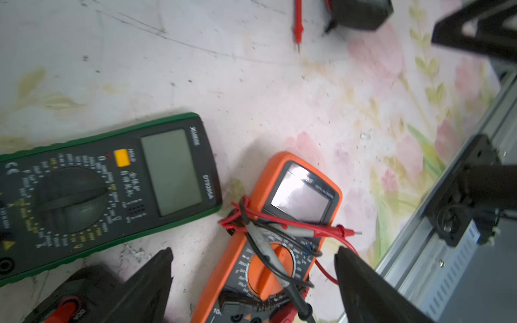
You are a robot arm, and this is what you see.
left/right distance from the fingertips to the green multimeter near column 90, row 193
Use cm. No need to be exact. 12 cm to the left
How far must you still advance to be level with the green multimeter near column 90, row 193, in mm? Approximately 43 mm
